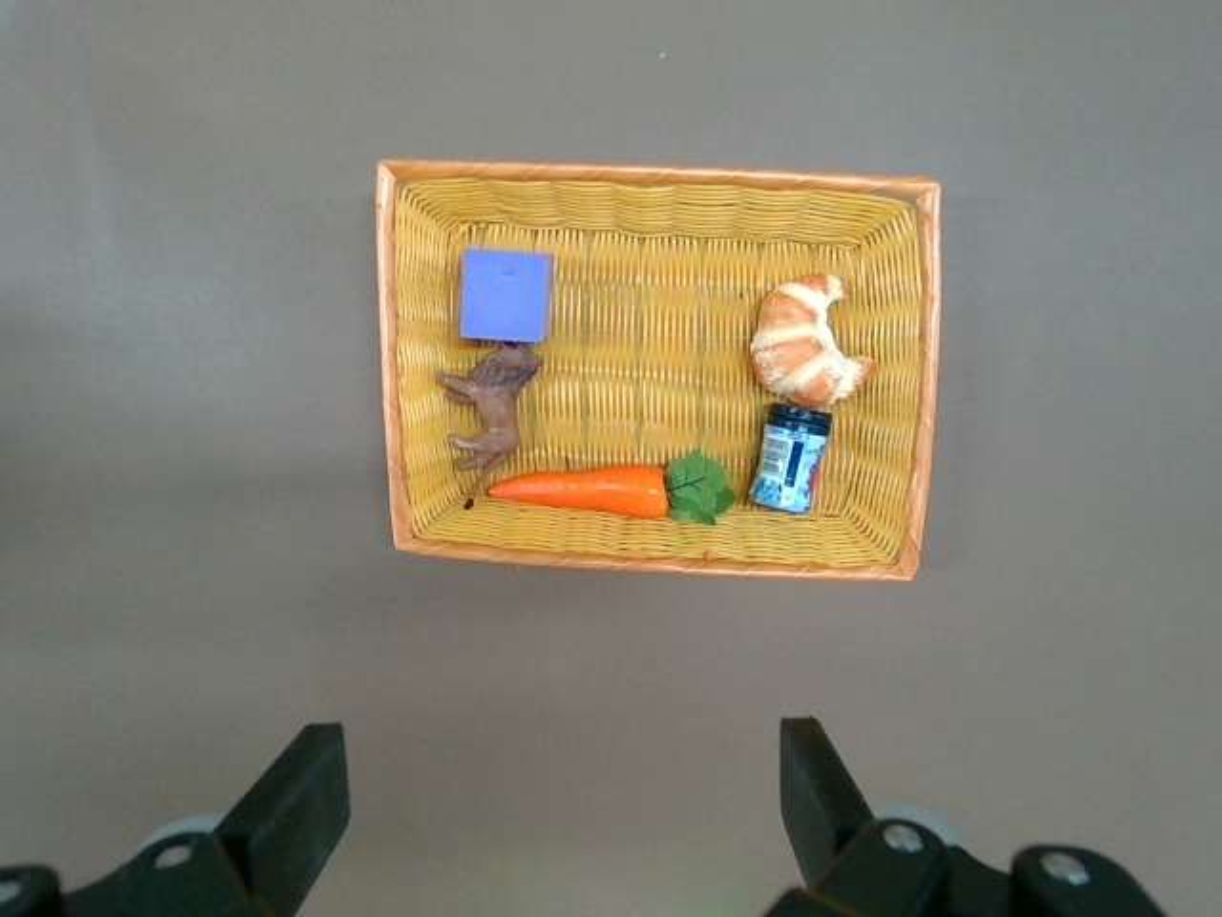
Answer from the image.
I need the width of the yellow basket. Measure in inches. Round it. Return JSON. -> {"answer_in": 16}
